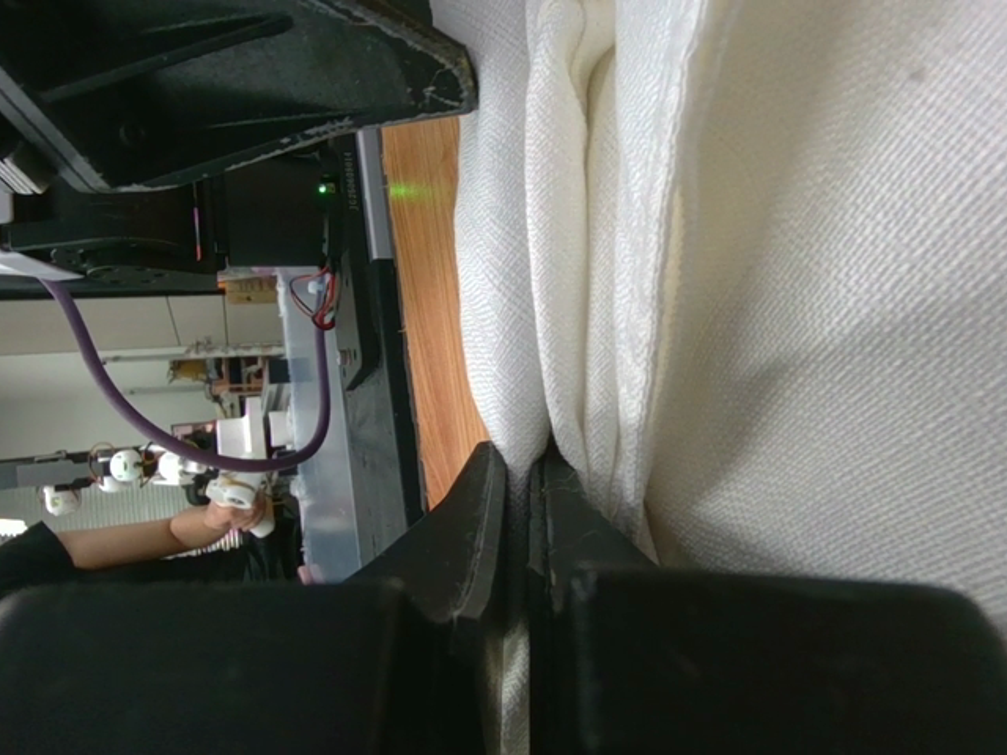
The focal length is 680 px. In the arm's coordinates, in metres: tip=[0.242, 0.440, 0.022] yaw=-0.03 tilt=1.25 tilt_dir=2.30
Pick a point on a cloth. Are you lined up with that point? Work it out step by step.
Cloth: at (826, 219)
Where the gripper would land if it went straight down: (579, 445)
Gap right in the image ≈ 0.068 m
Gap up in the image ≈ 0.045 m
Image right, in the arm's axes = (cos(yaw), sin(yaw)) = (cos(-0.03), sin(-0.03)) = (1.000, -0.030)
Image up, in the arm's axes = (-sin(yaw), cos(yaw)) = (0.030, 1.000)
Move = gap right × image right + gap up × image up = 0.068 × (1.000, -0.030) + 0.045 × (0.030, 1.000) = (0.069, 0.043) m
Goal = tip + move = (0.242, 0.440) + (0.069, 0.043) = (0.311, 0.483) m
Distance to move = √(0.069² + 0.043²) = 0.081 m
Lined up (within 0.02 m)? 0.081 ≥ 0.02, so no
